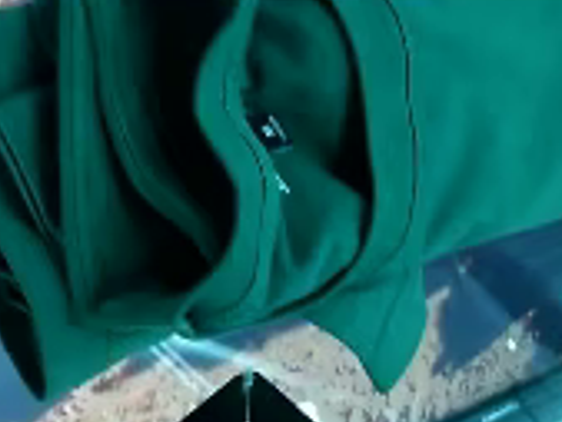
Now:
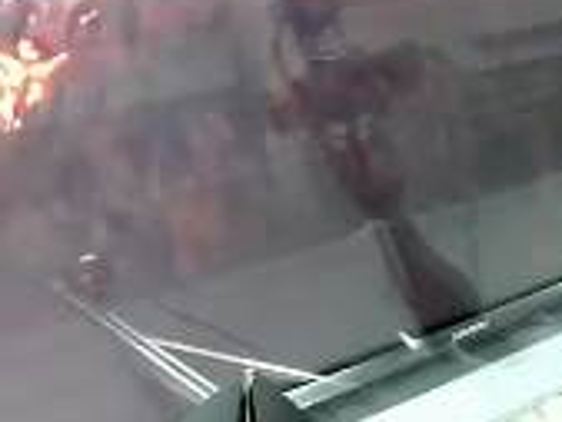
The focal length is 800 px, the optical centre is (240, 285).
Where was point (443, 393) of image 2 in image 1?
out of view
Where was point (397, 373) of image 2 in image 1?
out of view
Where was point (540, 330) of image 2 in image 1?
out of view
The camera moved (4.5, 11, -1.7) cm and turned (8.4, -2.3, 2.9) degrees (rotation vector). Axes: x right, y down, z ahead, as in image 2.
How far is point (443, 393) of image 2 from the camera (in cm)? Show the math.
Match in image 1: out of view, so can't triangulate
Depth by eye ≈ 46.2 cm
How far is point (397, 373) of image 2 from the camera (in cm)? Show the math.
Match in image 1: out of view, so can't triangulate
Depth by eye ≈ 45.4 cm
